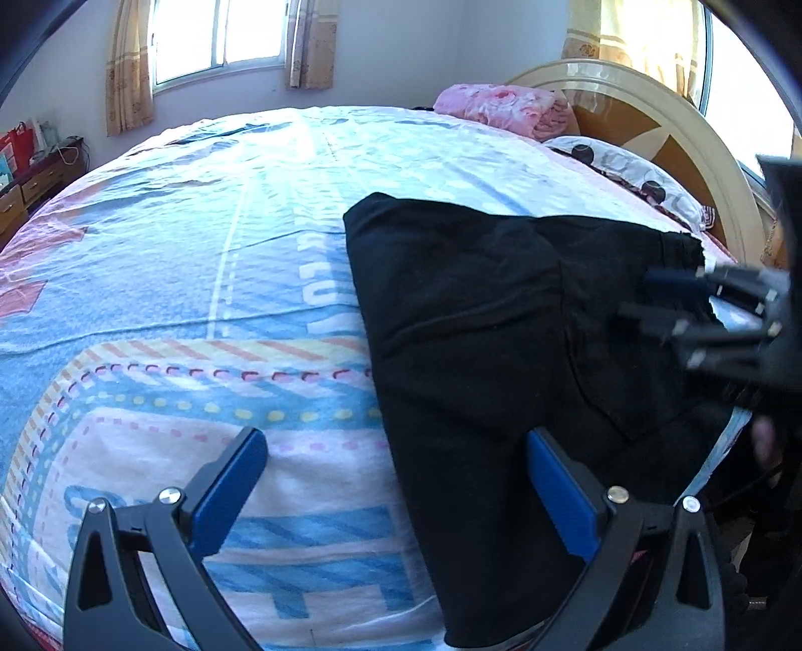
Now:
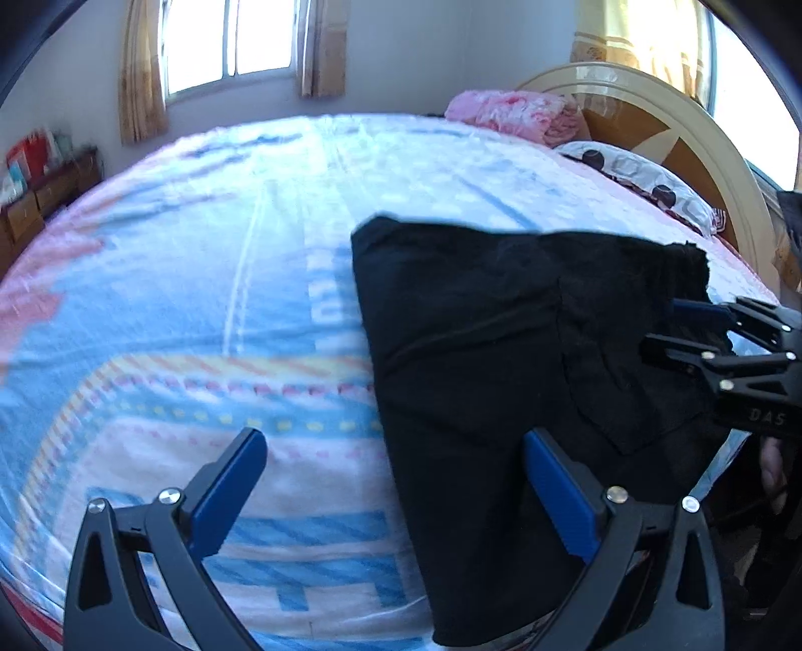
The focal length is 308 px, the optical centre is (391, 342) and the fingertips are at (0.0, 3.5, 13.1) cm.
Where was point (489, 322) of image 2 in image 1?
[492, 304]
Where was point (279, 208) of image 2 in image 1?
[268, 192]
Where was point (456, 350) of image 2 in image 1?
[458, 332]
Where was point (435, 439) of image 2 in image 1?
[442, 427]
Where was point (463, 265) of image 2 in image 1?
[461, 247]
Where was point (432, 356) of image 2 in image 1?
[434, 339]
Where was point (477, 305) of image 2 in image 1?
[479, 287]
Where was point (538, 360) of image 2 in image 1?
[543, 344]
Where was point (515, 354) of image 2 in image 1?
[519, 338]
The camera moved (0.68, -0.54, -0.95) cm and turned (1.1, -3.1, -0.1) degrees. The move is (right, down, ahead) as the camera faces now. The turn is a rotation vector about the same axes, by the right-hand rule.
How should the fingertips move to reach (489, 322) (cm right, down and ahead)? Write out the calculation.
In image 1: (492, 304)
Lens distortion: small
Without the rotation = (492, 304) rotated by (-1.1, 3.1, 0.1) degrees = (511, 310)
Disparity in x = 511 - 489 = 22 px
Pixels from centre = 511 - 391 = 120 px
Depth = (focal length * move right - pixels from centre * move ahead) / disparity = (308 * 0.68 - 120 * (-0.95)) / 22 = (209.44 - (-114)) / 22 = 323.44 / 22 = 14.7 cm
Right of the camera ≈ 4.9 cm
Down from the camera ≈ -1.0 cm
From the fingertips = (right, down, depth) - fingertips = (4.9, -1.0, 14.7) - (0.0, 3.5, 13.1) = (4.9, -4.5, 1.6) cm
Would the fingertips close on that exact spot? no
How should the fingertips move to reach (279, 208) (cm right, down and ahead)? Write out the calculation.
In image 1: (268, 192)
Lens distortion: too large to triangulate
Estimated depth ≈ 27.8 cm
Right of the camera ≈ -11.4 cm
Down from the camera ≈ -13.7 cm
From the fingertips = (right, down, depth) - fingertips = (-11.4, -13.7, 27.8) - (0.0, 3.5, 13.1) = (-11.4, -17.2, 14.7) cm
Would the fingertips close on that exact spot? no
